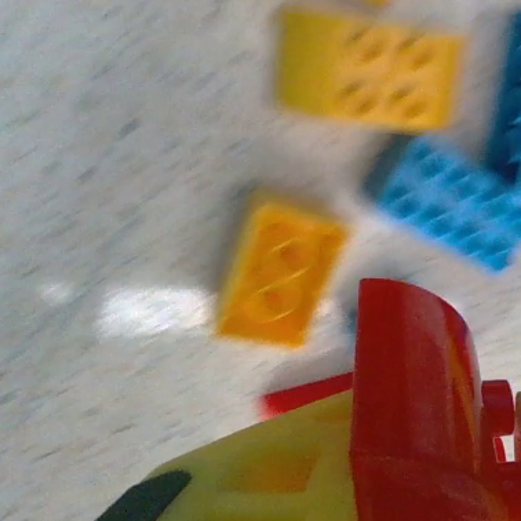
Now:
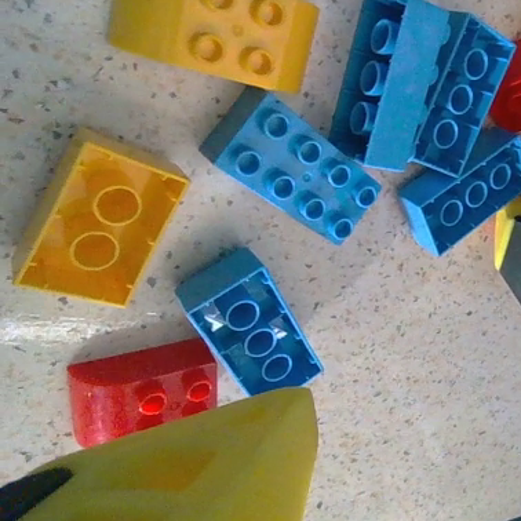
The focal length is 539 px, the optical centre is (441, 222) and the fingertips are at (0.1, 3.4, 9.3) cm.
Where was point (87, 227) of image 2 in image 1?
[268, 280]
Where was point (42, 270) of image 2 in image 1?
[236, 320]
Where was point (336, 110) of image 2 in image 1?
[491, 136]
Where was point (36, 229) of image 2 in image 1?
[230, 282]
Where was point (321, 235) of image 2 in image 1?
[480, 266]
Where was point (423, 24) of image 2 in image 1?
out of view
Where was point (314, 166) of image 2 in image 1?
[470, 201]
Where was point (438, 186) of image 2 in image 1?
out of view
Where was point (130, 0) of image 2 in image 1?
[288, 64]
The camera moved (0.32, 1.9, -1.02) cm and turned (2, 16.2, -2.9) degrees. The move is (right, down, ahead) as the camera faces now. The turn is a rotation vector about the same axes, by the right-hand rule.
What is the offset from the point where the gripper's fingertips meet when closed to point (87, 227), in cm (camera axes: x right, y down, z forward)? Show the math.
Match in image 1: (268, 280)
Lens distortion: small
With the camera's turn undone = (268, 280) rotated by (-2, -16.2, 2.9) degrees = (72, 295)
Disparity in y = 295 - 227 = 68 px
Pixels from centre = 295 - 222 = 73 px
Depth = (focal length * move down - pixels from centre * move ahead) / disparity = (539 * 1.9 - 73 * (-1.02)) / 68 = (1024.1 - (-74.46)) / 68 = 1098.56 / 68 = 16.2 cm
Right of the camera ≈ -10.8 cm
Down from the camera ≈ 0.1 cm
From the fingertips = (right, down, depth) - fingertips = (-10.8, 0.1, 16.2) - (0.1, 3.4, 9.3) = (-10.9, -3.3, 6.9) cm
If I closed now, would that point be between the fingertips? no
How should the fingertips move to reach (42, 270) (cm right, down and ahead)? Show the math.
Match in image 1: (236, 320)
Lens distortion: small
With the camera's turn undone = (236, 320) rotated by (-2, -16.2, 2.9) degrees = (25, 342)
Disparity in y = 342 - 270 = 72 px
Pixels from centre = 342 - 222 = 120 px
Depth = (focal length * move down - pixels from centre * move ahead) / disparity = (539 * 1.9 - 120 * (-1.02)) / 72 = (1024.1 - (-122.4)) / 72 = 1146.5 / 72 = 15.9 cm
Right of the camera ≈ -12.0 cm
Down from the camera ≈ 1.4 cm
From the fingertips = (right, down, depth) - fingertips = (-12.0, 1.4, 15.9) - (0.1, 3.4, 9.3) = (-12.1, -2.0, 6.6) cm
If I closed now, would that point be between the fingertips? no
